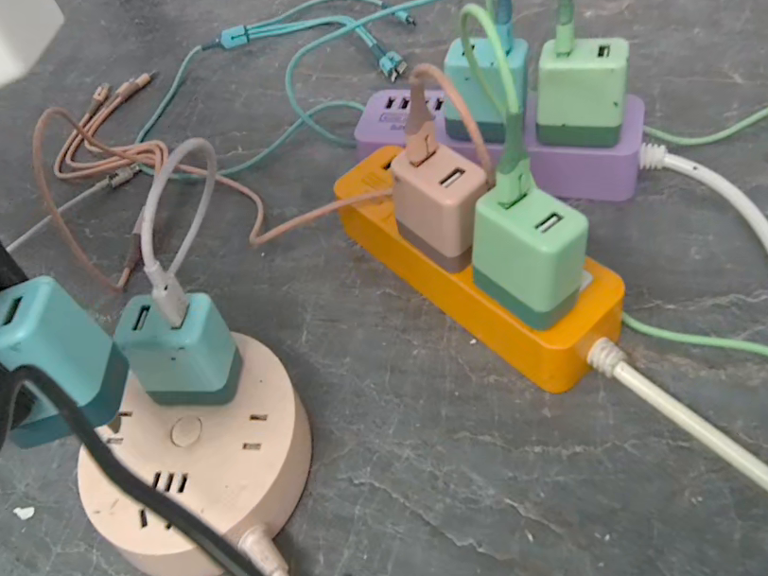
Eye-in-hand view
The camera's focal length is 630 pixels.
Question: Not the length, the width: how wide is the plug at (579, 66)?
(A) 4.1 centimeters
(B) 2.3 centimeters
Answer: A

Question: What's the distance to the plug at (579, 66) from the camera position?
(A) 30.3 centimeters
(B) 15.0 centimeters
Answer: A

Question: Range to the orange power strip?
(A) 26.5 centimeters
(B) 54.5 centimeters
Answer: A

